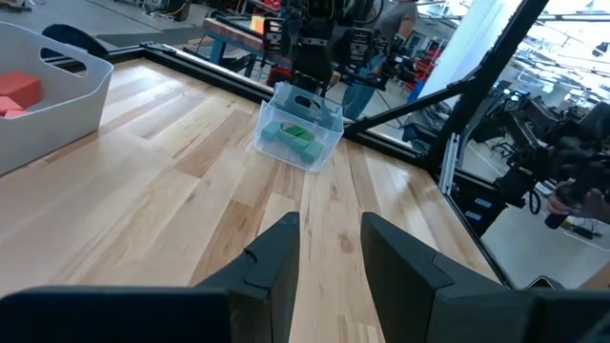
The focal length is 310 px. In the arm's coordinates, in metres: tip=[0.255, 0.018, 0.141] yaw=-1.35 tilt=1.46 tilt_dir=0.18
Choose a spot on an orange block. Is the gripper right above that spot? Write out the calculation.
Orange block: at (20, 85)
Going straight down, the gripper lands: below the picture
Gap right in the picture ≈ -0.316 m
Gap up in the picture ≈ 0.266 m
Picture right, in the arm's axes = (cos(yaw), sin(yaw)) = (cos(-1.35), sin(-1.35)) = (0.219, -0.976)
Picture up, in the arm's axes = (-sin(yaw), cos(yaw)) = (0.976, 0.219)
Move = gap right · picture right + gap up · picture up = -0.316 · (0.219, -0.976) + 0.266 · (0.976, 0.219) = (0.190, 0.367) m
New position = tip + move = (0.255, 0.018) + (0.190, 0.367) = (0.445, 0.385) m
Length of the move = √(0.190² + 0.367²) = 0.413 m
Lined up (within 0.02 m)? 0.413 ≥ 0.02, so no
